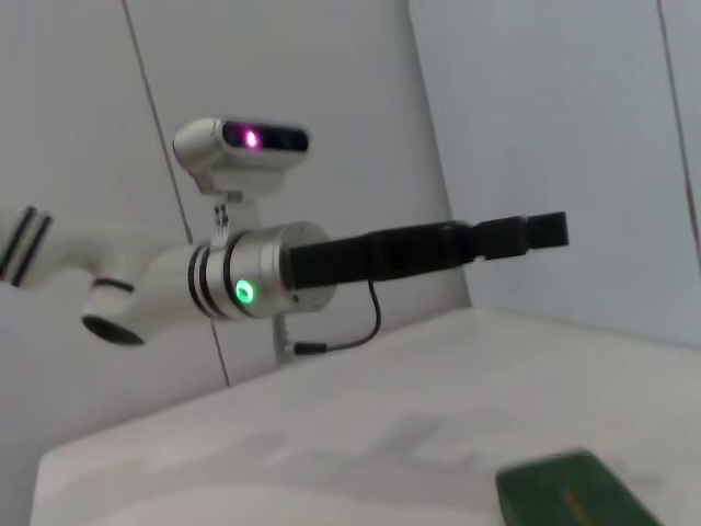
Q: What's the depth to the spot at pixel (487, 109)? [mm] Just the number.
A: 764
Q: How far off is the spot at pixel (448, 425) from whoever took this picture? [mm] Just the number.
A: 584
Q: The spot at pixel (324, 25) is further than the spot at pixel (140, 441) by how much? [mm] Just the number.
A: 123
Q: Is the spot at pixel (663, 242) nearer to the camera than the spot at pixel (22, 375), or the other way round?
A: spot at pixel (663, 242)
Q: Camera distance of the spot at pixel (609, 501)? [mm] Just the number.
A: 379
